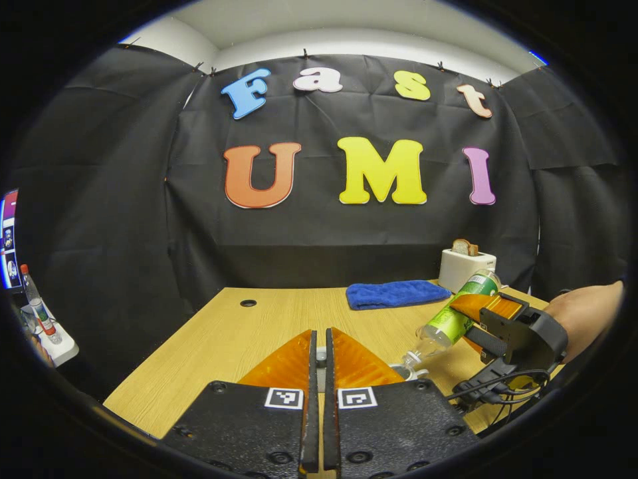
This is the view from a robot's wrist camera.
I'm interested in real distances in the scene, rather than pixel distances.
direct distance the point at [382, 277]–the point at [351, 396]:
70.5 cm
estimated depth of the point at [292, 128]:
71.8 cm
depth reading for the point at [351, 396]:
6.1 cm
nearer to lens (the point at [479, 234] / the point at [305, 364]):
the point at [305, 364]
